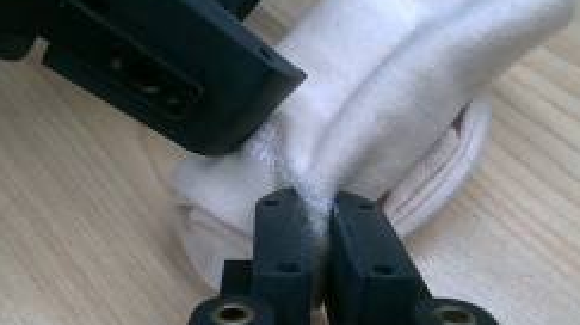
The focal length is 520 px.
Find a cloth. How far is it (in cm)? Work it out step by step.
Position in the image: (426, 20)
Opposite edges: (280, 43), (455, 187)
Apparent size = √((455 − 280)² + (187 − 43)²) = 227 px
Physical size ≈ 4.6 cm
Depth = focal length × physical size ÷ apparent size = 520 × 4.6 ÷ 227 = 10.5 cm
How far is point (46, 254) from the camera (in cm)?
12.2
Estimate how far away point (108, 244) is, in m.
0.123
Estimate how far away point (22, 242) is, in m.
0.124
